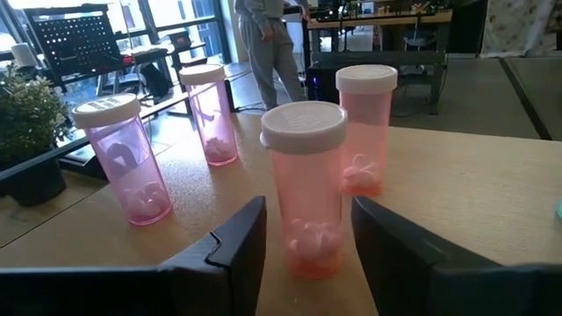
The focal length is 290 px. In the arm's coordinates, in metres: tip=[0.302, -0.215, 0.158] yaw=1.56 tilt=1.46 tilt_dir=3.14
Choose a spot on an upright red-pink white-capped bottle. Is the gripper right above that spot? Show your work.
Upright red-pink white-capped bottle: at (306, 188)
Where the gripper would land: (314, 206)
Offset right in the picture ≈ -0.003 m
Offset up in the picture ≈ -0.017 m (as if seen from straight overhead; perspective puts the point's pixel above the landing spot)
Picture right, in the arm's axes = (cos(yaw), sin(yaw)) = (cos(1.56), sin(1.56)) = (0.011, 1.000)
Picture up, in the arm's axes = (-sin(yaw), cos(yaw)) = (-1.000, 0.011)
Move = offset right × picture right + offset up × picture up = -0.003 × (0.011, 1.000) + (-0.017) × (-1.000, 0.011) = (0.017, -0.003) m
Target = tip + move = (0.302, -0.215) + (0.017, -0.003) = (0.319, -0.218) m
Distance to move = √(0.017² + (-0.003)²) = 0.017 m
Lined up (within 0.02 m)? 0.017 < 0.02, so yes
